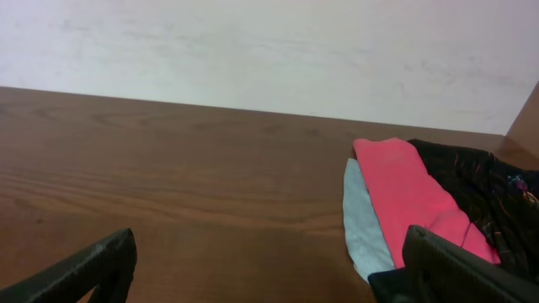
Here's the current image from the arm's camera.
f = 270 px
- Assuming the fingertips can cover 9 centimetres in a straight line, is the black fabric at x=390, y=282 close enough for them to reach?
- No
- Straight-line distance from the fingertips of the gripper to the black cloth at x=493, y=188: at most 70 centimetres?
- Yes
